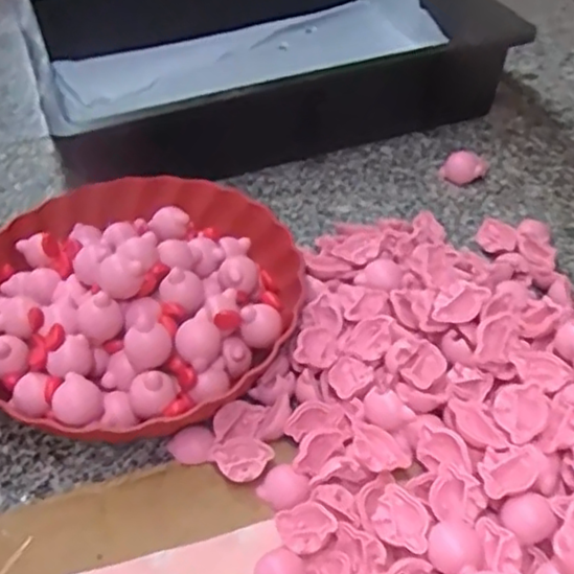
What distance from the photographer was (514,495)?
37.7cm

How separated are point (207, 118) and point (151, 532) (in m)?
0.343

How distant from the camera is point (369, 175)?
0.646 meters

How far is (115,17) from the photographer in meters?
0.764

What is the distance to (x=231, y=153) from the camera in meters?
0.638

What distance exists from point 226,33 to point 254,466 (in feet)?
1.911

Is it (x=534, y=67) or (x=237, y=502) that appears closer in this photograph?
(x=237, y=502)

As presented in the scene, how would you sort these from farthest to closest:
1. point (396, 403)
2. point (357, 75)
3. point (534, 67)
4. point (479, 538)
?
point (534, 67)
point (357, 75)
point (396, 403)
point (479, 538)

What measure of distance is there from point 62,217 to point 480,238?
0.332 m

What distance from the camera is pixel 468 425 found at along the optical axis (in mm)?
406

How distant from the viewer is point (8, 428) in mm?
448

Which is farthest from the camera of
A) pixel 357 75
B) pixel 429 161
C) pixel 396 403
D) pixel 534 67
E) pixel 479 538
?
pixel 534 67

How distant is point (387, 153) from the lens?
0.670m

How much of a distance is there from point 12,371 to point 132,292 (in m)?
0.089

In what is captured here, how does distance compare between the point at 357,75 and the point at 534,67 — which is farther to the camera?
the point at 534,67

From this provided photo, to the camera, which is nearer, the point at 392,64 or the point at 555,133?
the point at 392,64

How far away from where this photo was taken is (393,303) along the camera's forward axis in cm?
48.1

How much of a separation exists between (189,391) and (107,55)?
48.9cm

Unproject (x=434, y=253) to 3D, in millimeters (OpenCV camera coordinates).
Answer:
(106, -24, 515)

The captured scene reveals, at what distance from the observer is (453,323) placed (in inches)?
18.04

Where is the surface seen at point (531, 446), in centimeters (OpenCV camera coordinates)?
(13.3, 8.7, 39.0)

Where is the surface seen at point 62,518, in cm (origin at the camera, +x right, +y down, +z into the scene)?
(-13.2, 13.5, 40.2)

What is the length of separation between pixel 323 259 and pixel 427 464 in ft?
0.594
